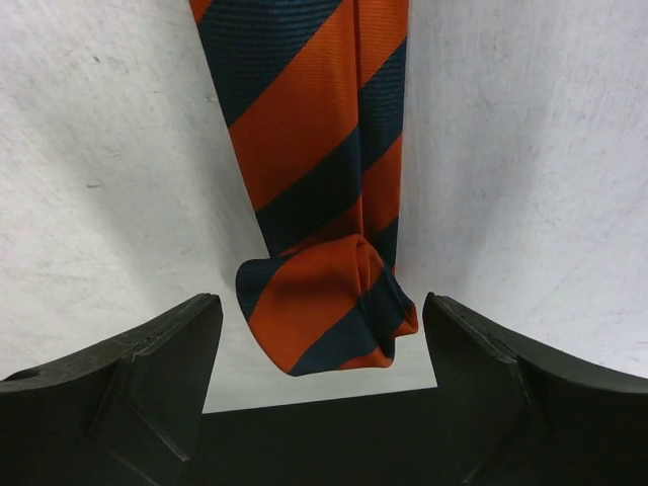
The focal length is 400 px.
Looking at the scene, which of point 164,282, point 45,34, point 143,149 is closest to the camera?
point 45,34

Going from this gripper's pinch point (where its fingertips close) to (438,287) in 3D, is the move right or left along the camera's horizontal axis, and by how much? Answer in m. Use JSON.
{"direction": "right", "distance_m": 0.053}

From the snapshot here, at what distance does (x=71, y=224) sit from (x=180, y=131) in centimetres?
6.0

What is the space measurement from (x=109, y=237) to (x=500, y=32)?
138mm

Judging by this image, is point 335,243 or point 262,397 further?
point 262,397

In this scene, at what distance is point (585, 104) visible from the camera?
108 mm

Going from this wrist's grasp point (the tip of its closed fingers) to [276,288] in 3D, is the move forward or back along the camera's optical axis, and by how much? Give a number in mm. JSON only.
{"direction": "back", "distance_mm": 32}

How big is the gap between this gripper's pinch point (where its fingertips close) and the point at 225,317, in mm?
59

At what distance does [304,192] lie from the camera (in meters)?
0.114

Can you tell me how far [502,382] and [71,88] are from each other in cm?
12.3

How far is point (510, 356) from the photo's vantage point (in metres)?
0.080

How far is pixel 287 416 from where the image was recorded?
259mm

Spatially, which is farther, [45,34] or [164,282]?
[164,282]

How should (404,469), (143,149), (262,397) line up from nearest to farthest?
1. (143,149)
2. (404,469)
3. (262,397)

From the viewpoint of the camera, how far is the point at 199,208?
0.134m

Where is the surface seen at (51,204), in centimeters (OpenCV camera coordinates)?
(-9.0, -1.2, 13.1)

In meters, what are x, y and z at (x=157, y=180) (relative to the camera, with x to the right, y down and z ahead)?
(-0.052, -0.019, 0.125)

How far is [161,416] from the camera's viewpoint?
92 mm

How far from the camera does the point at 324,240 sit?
12.6 cm

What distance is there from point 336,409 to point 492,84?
0.215 metres

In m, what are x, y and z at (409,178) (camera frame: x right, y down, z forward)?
(0.028, -0.020, 0.126)

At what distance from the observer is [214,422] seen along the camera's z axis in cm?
26.8

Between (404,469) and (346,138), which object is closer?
(346,138)

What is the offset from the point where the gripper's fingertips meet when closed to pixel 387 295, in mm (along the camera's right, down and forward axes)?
(24, -1, -18)

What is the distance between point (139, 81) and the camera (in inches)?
3.95

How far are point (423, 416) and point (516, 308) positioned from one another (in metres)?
0.097

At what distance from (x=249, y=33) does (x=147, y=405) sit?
8.1cm
